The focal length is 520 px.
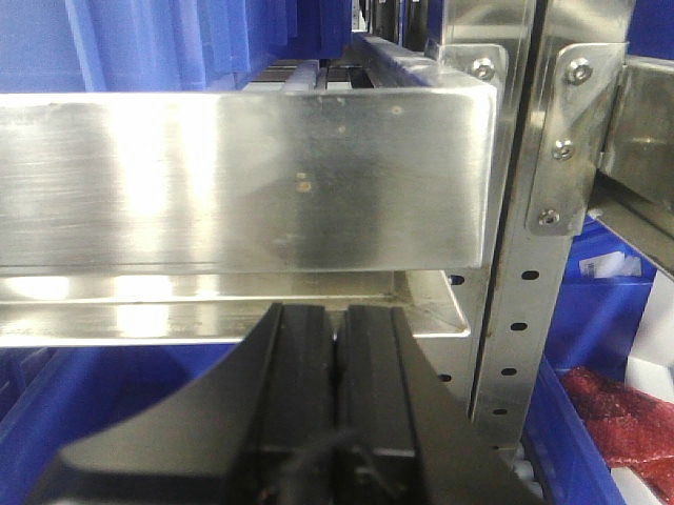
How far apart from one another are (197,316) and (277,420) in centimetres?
16.6

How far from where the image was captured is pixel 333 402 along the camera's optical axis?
81 millimetres

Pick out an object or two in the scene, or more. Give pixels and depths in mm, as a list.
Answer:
- wide shiny steel shelf lip [243,179]: 197 mm
- bolted corner bracket [563,138]: 309 mm

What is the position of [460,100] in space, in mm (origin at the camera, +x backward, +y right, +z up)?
(-192, 50, 48)

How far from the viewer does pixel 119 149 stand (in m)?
0.20

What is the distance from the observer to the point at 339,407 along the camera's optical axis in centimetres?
8.1

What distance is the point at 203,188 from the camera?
19.8 centimetres

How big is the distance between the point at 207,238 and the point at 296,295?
0.176 feet

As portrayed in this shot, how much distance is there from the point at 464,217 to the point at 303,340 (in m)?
0.13

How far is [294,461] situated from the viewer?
0.220ft

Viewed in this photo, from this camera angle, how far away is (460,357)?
1.417ft

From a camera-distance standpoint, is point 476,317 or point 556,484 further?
point 556,484

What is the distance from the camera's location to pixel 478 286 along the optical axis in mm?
388

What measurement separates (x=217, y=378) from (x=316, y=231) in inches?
5.05

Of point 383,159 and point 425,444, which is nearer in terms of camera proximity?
point 425,444

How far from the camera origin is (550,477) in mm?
549

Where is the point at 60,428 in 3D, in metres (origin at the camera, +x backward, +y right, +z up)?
(-0.693, -0.350, -0.265)

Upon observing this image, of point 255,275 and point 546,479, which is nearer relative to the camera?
point 255,275
